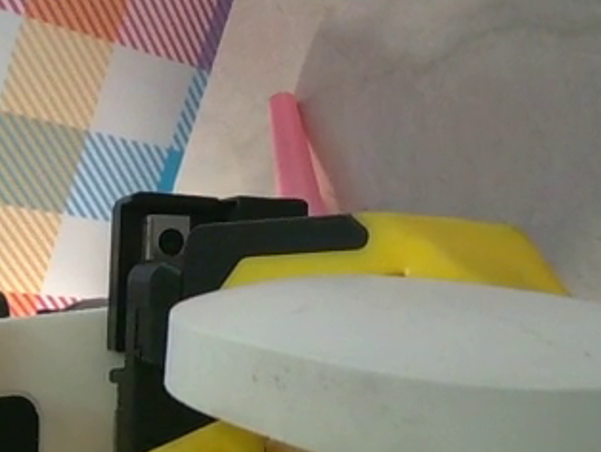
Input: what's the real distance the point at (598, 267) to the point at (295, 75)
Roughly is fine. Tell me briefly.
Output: Close to 303mm.
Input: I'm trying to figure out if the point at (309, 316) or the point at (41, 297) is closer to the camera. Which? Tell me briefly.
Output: That would be the point at (309, 316).
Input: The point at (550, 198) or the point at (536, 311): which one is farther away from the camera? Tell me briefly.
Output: The point at (550, 198) is further away.
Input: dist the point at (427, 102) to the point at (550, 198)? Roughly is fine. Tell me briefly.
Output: About 112mm apart.
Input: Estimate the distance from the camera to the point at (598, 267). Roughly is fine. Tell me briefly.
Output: Estimated at 353mm.
